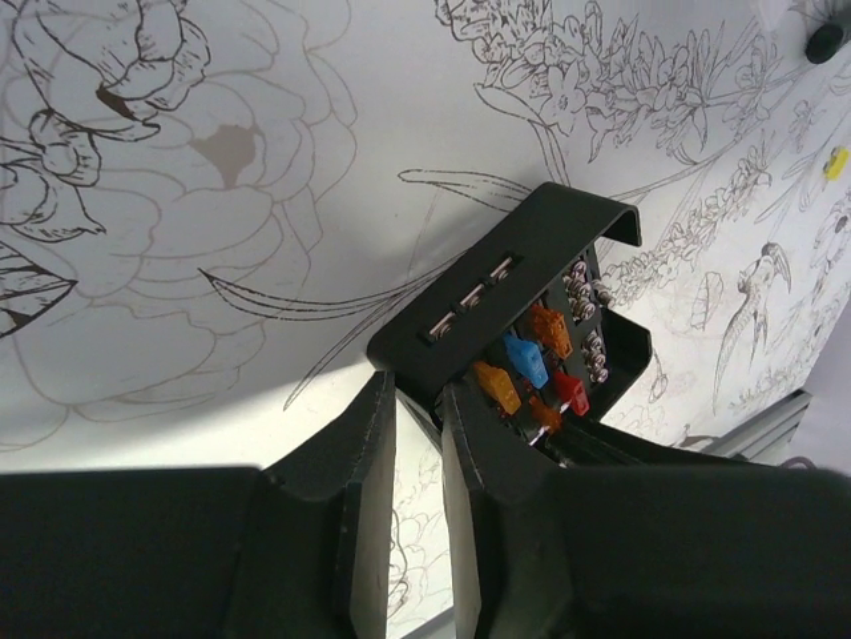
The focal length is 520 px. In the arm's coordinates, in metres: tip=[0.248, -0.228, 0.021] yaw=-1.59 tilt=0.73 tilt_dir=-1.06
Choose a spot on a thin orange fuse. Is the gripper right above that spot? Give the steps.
Thin orange fuse: at (548, 322)
Where the gripper would land: (404, 384)
Gap right in the image: about 0.045 m
Gap up in the image: about 0.011 m
Image right, in the arm's axes = (cos(yaw), sin(yaw)) = (cos(-1.59), sin(-1.59)) = (-0.019, -1.000)
Image up, in the arm's axes = (-sin(yaw), cos(yaw)) = (1.000, -0.019)
Move = gap right * image right + gap up * image up = 0.045 * (-0.019, -1.000) + 0.011 * (1.000, -0.019) = (0.010, -0.045) m
New position = tip + move = (0.248, -0.228) + (0.010, -0.045) = (0.258, -0.273) m
Length of the move = sqrt(0.010^2 + (-0.045)^2) = 0.046 m
Lined up (within 0.02 m)? 0.046 >= 0.02, so no
